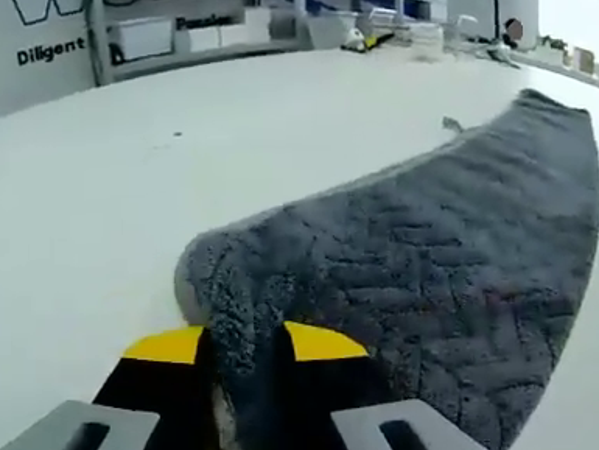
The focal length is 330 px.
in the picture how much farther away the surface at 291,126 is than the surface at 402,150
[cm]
about 5.6 centimetres
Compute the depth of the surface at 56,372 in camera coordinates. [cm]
about 10.1 centimetres
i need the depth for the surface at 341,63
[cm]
about 82.4 centimetres
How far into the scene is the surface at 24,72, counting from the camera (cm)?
about 151.1 centimetres
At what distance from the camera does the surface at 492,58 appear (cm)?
about 134.3 centimetres
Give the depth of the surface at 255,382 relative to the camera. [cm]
about 10.0 centimetres
